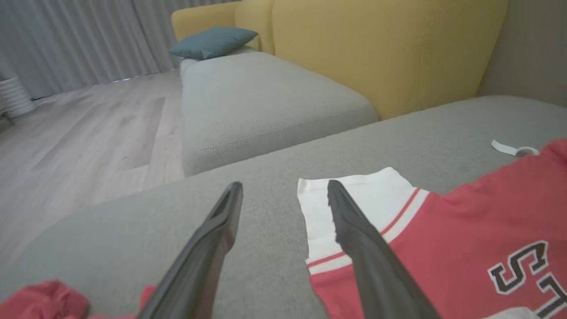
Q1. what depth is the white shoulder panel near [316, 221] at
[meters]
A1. 0.247

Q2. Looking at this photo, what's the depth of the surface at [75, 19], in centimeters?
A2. 241.0

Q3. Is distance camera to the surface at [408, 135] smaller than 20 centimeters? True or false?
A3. false

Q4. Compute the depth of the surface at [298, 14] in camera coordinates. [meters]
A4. 0.990

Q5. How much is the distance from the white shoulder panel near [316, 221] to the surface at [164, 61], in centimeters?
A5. 359.4

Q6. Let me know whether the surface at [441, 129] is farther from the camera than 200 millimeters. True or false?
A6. true

